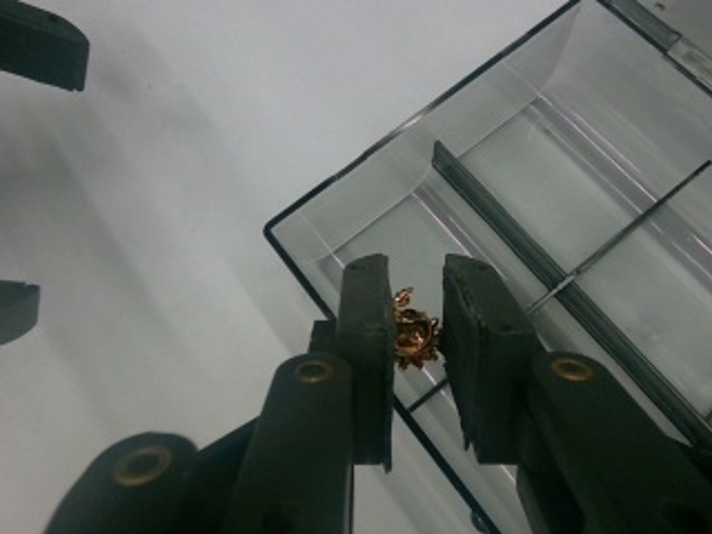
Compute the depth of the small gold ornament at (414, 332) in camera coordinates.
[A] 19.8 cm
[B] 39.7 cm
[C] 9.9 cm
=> [C] 9.9 cm
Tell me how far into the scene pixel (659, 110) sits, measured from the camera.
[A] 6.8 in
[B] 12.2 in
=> [A] 6.8 in
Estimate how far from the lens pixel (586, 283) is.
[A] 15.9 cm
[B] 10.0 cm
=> [A] 15.9 cm
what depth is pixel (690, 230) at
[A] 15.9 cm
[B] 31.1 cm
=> [A] 15.9 cm
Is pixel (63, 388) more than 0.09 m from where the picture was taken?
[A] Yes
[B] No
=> [A] Yes
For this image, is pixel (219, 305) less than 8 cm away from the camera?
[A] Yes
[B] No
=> [B] No
